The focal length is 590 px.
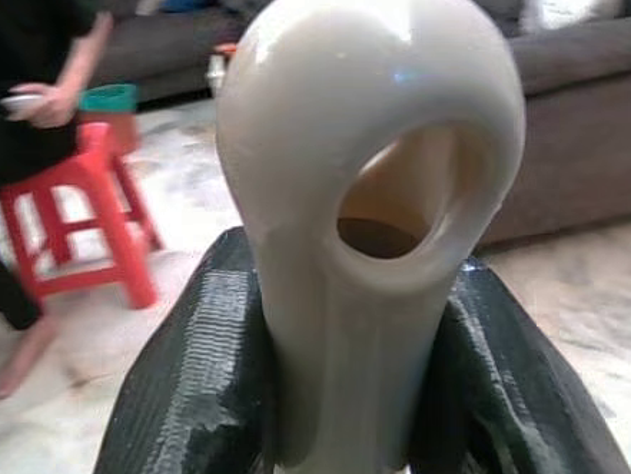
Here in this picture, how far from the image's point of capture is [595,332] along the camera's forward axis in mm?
1166

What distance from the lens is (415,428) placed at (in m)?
0.08

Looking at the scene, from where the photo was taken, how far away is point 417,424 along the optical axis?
0.08 m

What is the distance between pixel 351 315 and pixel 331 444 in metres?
0.02

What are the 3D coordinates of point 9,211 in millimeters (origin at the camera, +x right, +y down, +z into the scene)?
(-682, -58, 1265)

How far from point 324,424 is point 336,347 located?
1.5 centimetres

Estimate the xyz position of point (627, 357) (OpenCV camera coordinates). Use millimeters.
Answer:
(576, 221, 1110)

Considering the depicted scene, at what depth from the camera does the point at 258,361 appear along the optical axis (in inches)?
2.54

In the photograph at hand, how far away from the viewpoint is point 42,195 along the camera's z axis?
4.847 ft

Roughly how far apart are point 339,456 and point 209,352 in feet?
0.08

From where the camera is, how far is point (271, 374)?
0.07m

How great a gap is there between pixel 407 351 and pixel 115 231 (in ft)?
4.39

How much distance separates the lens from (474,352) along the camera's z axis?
0.07 metres

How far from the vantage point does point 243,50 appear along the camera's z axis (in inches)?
2.80

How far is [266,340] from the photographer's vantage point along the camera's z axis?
0.219 ft

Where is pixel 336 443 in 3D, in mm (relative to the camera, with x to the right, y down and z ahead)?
(3, 26, 75)

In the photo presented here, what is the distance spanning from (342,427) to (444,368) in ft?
0.05

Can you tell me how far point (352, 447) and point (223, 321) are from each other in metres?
0.03
